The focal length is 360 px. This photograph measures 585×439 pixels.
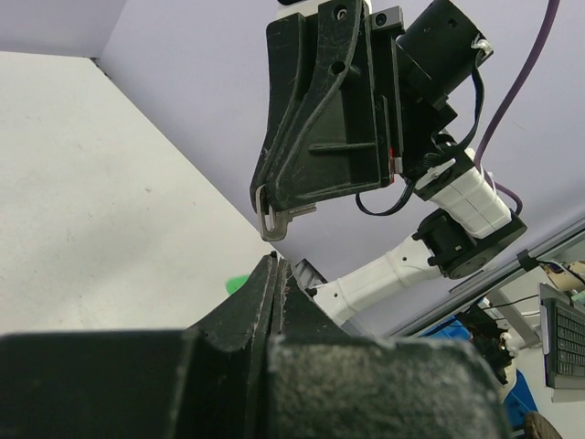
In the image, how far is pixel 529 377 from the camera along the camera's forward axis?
2.276m

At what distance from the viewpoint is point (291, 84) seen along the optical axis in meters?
0.185

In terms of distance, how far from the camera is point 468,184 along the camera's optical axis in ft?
1.195

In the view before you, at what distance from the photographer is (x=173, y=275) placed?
619 millimetres

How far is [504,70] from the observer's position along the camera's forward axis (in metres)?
0.644

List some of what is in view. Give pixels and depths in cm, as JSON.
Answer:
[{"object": "small silver-grey key", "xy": [268, 218], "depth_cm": 15.1}]

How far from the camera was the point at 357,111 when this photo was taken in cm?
19.2

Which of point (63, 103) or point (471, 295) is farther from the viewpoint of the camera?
point (471, 295)

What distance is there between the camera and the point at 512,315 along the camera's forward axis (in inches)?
31.04

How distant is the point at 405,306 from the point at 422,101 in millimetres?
681

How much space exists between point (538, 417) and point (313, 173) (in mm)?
2147

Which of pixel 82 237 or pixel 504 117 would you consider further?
pixel 504 117

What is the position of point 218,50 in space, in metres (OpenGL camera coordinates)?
(-0.163, 0.389, -0.804)

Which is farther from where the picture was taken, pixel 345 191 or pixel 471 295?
pixel 471 295

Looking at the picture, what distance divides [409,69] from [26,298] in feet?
1.632

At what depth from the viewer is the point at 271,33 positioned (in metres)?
0.201

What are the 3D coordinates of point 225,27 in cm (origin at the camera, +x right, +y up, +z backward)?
(-14.3, 42.9, -78.2)

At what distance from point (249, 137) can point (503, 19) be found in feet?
1.781
